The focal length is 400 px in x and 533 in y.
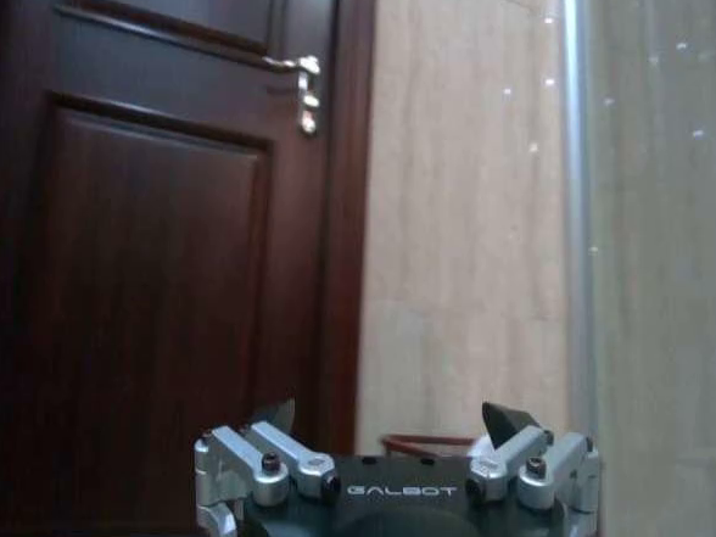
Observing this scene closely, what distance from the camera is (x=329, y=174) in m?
0.877

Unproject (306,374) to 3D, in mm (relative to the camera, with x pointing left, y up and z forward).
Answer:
(108, -167, 829)

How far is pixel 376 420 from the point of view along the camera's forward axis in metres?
0.744

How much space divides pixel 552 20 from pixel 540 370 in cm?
67.7

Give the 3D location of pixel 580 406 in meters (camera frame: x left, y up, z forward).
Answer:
(-0.486, -0.226, 0.840)

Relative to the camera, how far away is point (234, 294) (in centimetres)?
81.7

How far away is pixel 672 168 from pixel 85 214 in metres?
1.390

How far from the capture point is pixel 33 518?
0.691 m

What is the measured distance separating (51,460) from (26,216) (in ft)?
1.114

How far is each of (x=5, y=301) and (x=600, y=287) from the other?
1.196m

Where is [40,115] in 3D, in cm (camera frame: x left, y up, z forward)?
(60.5, 21.9, 77.3)

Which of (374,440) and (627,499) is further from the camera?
(627,499)

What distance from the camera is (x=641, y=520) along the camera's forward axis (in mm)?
821

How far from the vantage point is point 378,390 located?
0.755 metres

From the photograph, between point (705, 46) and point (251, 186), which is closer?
point (251, 186)

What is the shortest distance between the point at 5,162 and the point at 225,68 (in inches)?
16.66

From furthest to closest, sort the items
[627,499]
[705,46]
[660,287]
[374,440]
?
1. [705,46]
2. [660,287]
3. [627,499]
4. [374,440]

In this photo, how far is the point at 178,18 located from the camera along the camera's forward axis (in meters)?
0.867

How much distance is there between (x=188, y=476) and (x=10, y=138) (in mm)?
577

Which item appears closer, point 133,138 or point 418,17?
point 133,138

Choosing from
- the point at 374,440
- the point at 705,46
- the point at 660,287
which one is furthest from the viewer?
the point at 705,46

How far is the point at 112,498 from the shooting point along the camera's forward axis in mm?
722

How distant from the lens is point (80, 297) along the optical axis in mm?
753
